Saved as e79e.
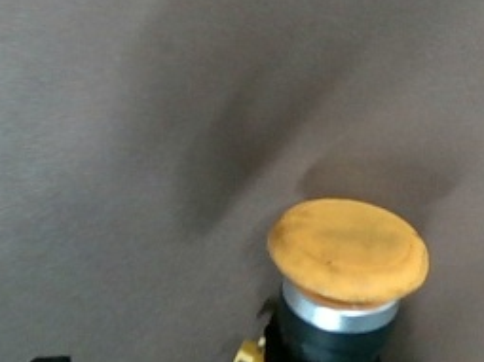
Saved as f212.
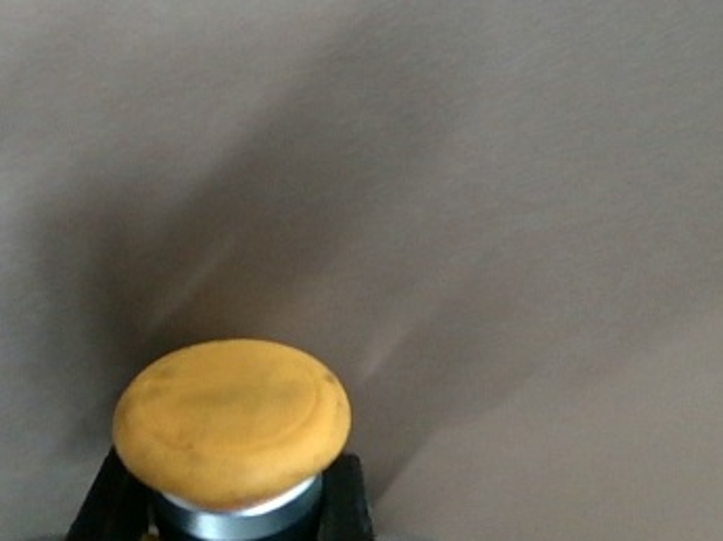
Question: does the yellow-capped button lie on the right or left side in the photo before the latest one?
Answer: right

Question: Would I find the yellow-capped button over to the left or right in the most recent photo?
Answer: left

